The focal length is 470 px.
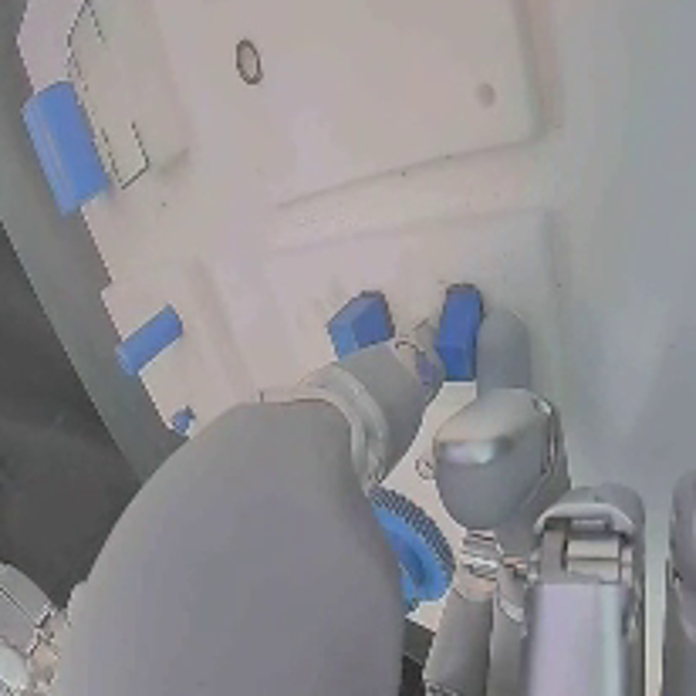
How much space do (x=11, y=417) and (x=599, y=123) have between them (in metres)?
1.159

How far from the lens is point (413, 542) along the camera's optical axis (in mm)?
199

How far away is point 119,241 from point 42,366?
802 mm

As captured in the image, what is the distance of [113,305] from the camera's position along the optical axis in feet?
1.110

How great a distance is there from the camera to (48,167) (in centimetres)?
25.6

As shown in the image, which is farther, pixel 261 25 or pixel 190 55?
pixel 190 55

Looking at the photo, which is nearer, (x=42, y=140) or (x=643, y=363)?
(x=643, y=363)

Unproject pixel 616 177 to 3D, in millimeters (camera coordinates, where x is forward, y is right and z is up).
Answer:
(93, 60, 34)

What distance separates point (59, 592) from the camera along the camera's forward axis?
1.080 meters

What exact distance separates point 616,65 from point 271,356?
0.584 feet

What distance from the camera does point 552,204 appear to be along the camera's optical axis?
107 millimetres

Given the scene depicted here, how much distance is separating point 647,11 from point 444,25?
1.81 inches

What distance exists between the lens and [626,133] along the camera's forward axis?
88 mm

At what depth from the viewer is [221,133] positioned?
179 millimetres

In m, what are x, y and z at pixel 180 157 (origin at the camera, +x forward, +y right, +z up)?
(0.210, -0.080, 0.074)

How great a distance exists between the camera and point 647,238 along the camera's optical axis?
3.68 inches

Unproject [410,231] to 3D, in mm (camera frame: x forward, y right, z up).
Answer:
(138, 18, 28)

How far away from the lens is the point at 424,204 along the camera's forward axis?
5.19 inches

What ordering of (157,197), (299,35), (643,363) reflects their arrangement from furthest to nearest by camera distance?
(157,197), (299,35), (643,363)

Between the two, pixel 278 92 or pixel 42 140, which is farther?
pixel 42 140

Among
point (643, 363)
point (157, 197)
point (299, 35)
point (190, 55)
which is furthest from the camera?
point (157, 197)

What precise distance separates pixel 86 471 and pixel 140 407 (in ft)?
2.499

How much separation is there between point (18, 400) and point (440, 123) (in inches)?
43.47
